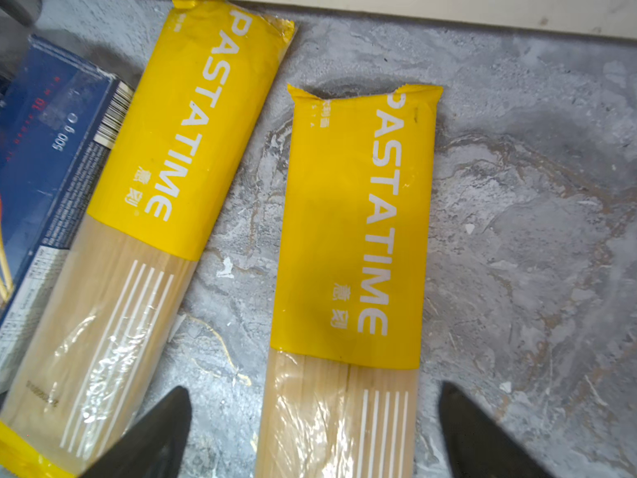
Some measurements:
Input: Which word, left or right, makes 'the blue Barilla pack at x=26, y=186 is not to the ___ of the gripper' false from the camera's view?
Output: left
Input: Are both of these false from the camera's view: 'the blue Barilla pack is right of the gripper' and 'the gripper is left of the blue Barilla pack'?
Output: yes
